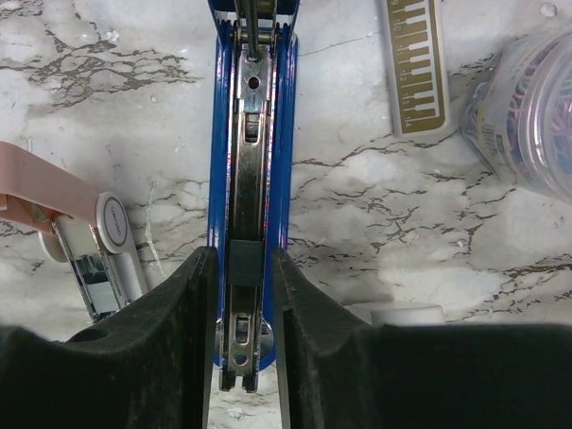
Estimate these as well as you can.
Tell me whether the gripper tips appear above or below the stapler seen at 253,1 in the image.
The gripper tips appear below the stapler seen at 253,1 in the image.
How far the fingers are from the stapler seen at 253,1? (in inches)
Distance from the fingertips to the stapler seen at 253,1: 3.3 inches.
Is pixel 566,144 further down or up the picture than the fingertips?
In the picture, pixel 566,144 appears further up.
